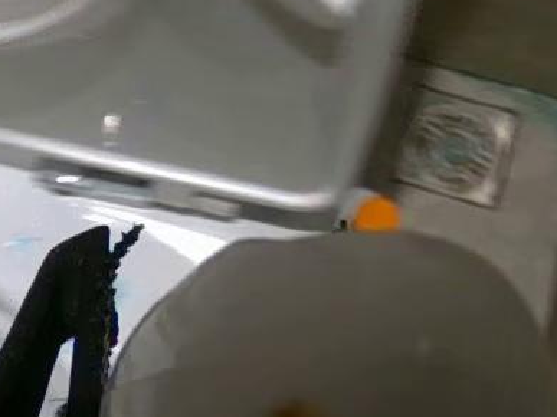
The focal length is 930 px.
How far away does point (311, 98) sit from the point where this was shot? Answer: 34.7 cm.
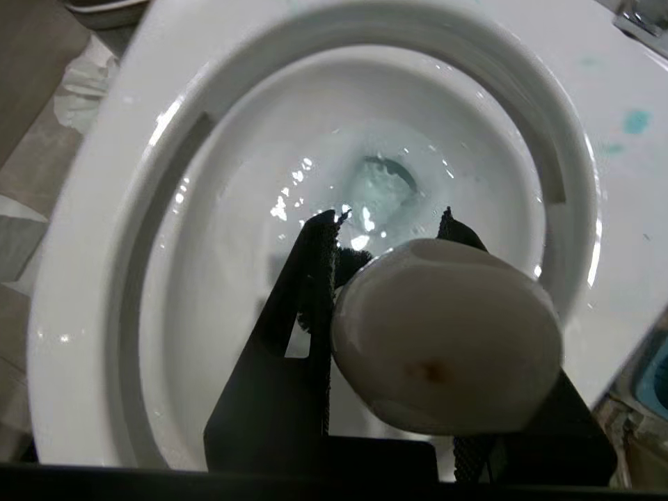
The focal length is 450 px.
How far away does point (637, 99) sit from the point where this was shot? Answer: 28.5 cm.
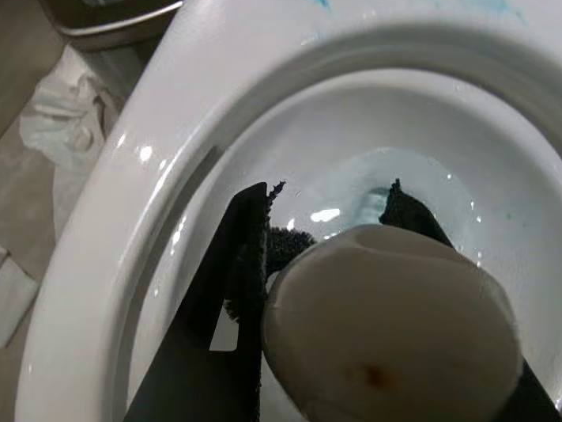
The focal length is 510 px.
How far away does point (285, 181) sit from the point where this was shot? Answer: 40.7 cm.
